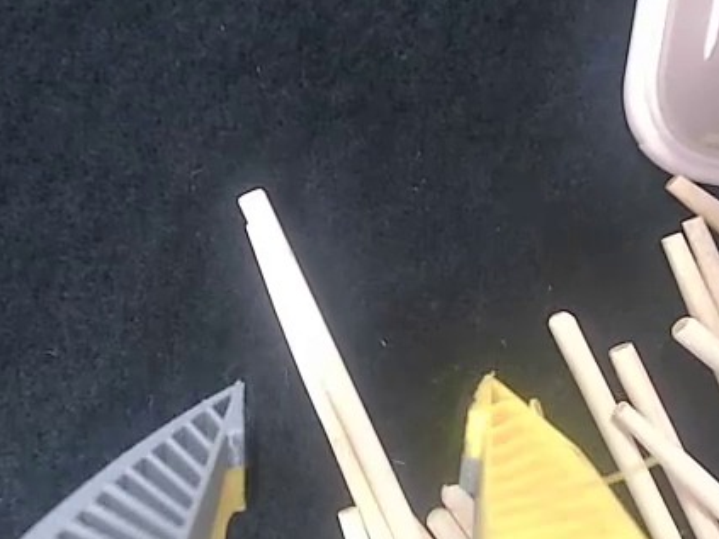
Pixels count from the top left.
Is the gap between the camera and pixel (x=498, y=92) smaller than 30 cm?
Yes

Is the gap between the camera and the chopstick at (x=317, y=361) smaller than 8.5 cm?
No

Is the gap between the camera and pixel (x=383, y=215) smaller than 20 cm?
Yes

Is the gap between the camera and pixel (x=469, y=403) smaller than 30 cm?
Yes

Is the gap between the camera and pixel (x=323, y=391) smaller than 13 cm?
No

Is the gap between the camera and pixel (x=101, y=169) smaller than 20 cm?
Yes

